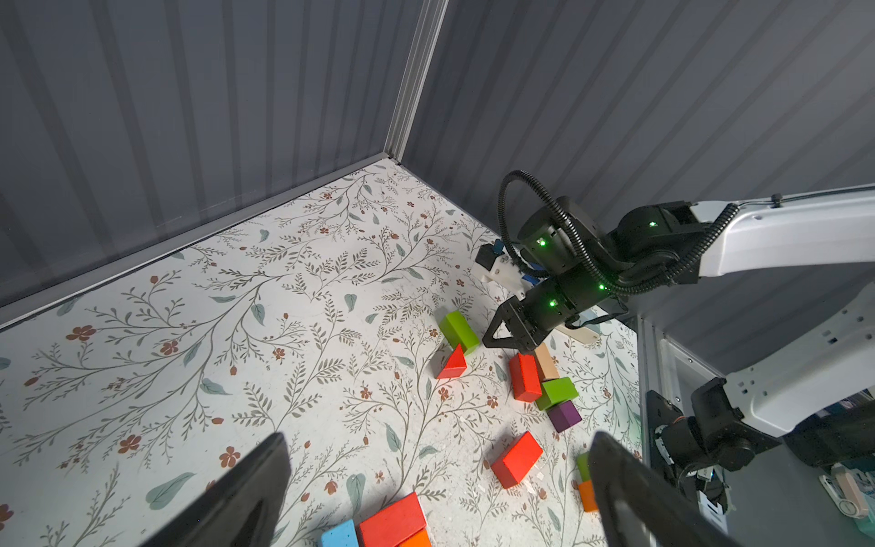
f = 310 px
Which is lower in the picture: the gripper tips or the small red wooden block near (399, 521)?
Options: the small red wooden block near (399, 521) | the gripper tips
the small red wooden block near (399, 521)
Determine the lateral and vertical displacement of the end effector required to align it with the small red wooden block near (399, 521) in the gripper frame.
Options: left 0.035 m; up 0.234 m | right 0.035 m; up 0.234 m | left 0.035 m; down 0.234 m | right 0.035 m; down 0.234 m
left 0.035 m; down 0.234 m
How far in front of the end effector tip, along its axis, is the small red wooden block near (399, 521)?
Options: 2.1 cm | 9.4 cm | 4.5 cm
9.4 cm
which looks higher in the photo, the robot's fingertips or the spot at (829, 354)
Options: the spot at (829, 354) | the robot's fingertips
the spot at (829, 354)
